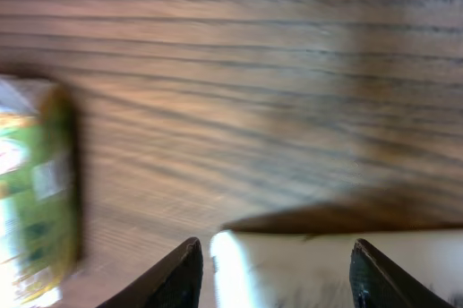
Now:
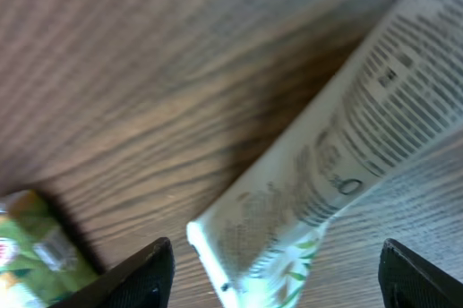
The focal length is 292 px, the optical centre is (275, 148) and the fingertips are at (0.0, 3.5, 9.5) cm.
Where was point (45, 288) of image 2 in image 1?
[25, 213]
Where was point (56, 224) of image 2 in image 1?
[69, 146]
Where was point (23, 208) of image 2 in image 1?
[50, 111]
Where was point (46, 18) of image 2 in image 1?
out of view
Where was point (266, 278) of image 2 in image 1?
out of view
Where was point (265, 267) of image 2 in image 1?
out of view
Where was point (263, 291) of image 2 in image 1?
out of view
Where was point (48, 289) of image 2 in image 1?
[28, 215]
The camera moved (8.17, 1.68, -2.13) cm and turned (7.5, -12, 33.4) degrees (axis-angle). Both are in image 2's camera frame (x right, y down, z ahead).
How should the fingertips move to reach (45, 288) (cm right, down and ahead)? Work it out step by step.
Same point in image 1: (25, 213)
Lens distortion: small
Corrected for the turn = (25, 213) rotated by (-7.5, 12, -33.4) degrees = (180, 347)
Disparity in x = 180 - 45 = 135 px
Pixels from centre = 180 - 275 = -95 px
Depth = (focal length * move right - pixels from centre * move ahead) / disparity = (292 * 8.17 - (-95) * (-2.13)) / 135 = (2385.64 - 202.35) / 135 = 2183.29 / 135 = 16.2 cm
Right of the camera: about -12.9 cm
Down from the camera: about 7.9 cm
From the fingertips = (right, down, depth) - fingertips = (-12.9, 7.9, 16.2) - (0.0, 3.5, 9.5) = (-12.9, 4.4, 6.7) cm
Would closing now pinch that exact spot? no
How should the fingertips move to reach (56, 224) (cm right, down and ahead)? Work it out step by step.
Same point in image 1: (69, 146)
Lens distortion: small
Corrected for the turn = (69, 146) rotated by (-7.5, 12, -33.4) degrees = (182, 270)
Disparity in x = 182 - 56 = 126 px
Pixels from centre = 182 - 275 = -93 px
Depth = (focal length * move right - pixels from centre * move ahead) / disparity = (292 * 8.17 - (-93) * (-2.13)) / 126 = (2385.64 - 198.09) / 126 = 2187.55 / 126 = 17.4 cm
Right of the camera: about -13.2 cm
Down from the camera: about 4.6 cm
From the fingertips = (right, down, depth) - fingertips = (-13.2, 4.6, 17.4) - (0.0, 3.5, 9.5) = (-13.2, 1.1, 7.9) cm
Would closing now pinch that exact spot? no
